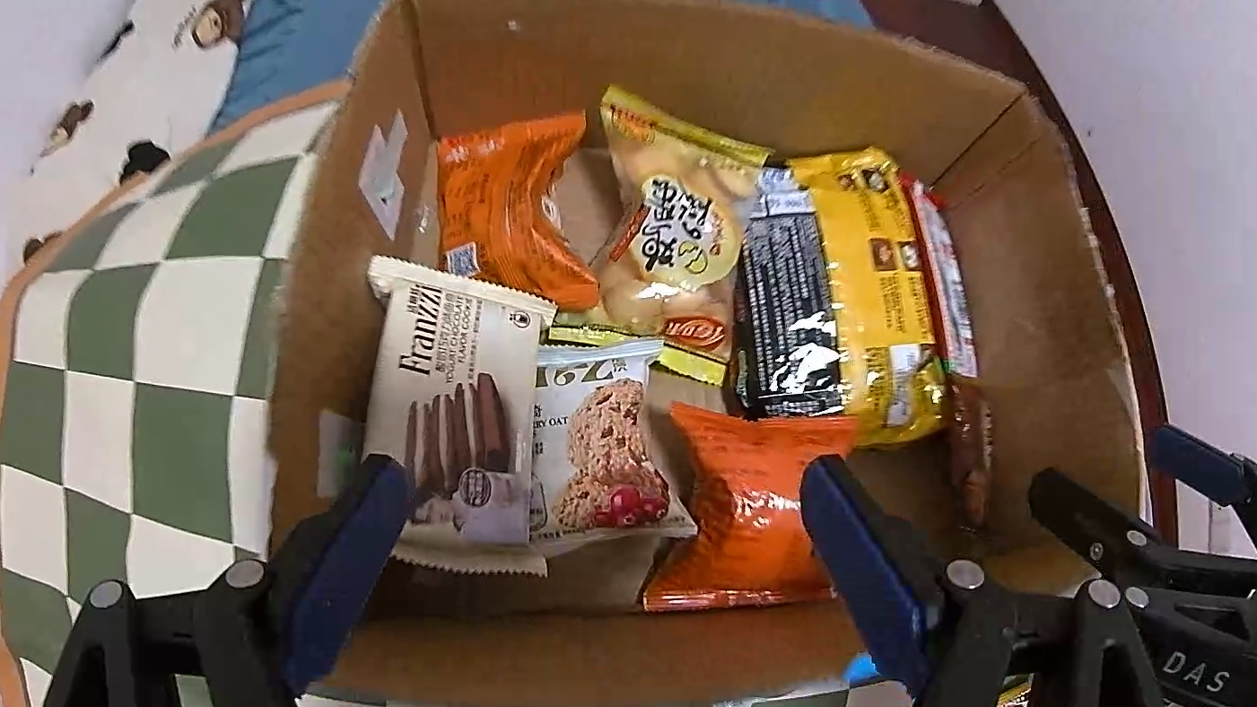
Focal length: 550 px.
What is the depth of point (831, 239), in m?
0.24
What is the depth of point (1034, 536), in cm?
19.8
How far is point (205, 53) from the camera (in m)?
0.70
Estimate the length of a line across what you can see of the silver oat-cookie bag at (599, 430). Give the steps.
Physical size ≈ 7.5 cm
Opposite edges: (589, 348), (613, 536)
Size in pixels = √((613 - 589)² + (536 - 348)²) = 190 px
